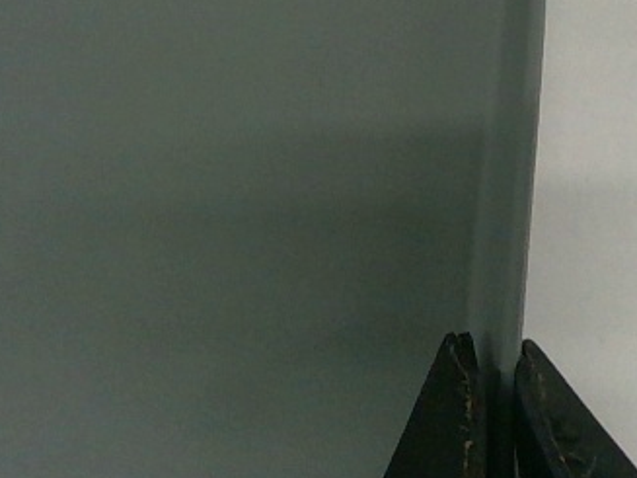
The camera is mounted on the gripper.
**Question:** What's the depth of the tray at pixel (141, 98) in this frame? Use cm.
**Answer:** 14.7 cm

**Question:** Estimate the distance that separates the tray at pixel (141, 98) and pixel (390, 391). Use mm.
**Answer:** 73 mm

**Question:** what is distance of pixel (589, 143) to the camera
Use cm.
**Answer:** 19.7 cm

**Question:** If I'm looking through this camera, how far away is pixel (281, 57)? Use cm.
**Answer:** 13.9 cm

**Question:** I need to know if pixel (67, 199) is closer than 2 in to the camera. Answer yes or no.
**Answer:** no

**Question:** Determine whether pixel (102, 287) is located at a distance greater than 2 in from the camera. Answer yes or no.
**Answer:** yes

